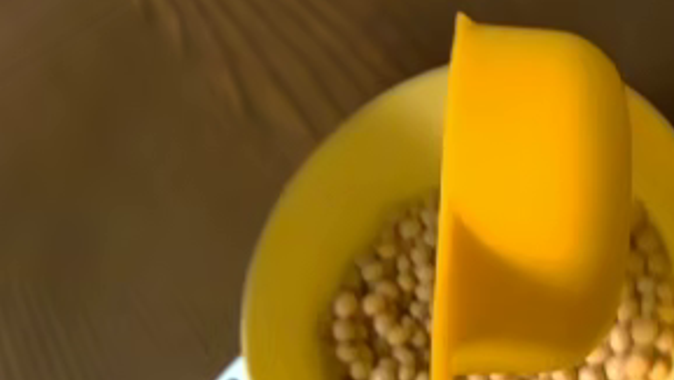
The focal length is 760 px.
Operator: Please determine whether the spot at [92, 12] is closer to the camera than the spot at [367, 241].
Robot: no
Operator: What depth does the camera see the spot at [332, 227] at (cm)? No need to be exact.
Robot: 23
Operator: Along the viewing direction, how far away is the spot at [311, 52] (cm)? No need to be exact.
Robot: 38
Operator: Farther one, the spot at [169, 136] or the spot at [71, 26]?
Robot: spot at [71, 26]
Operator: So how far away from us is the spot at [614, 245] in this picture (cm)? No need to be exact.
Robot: 11
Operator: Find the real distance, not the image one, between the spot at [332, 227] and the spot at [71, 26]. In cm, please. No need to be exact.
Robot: 34
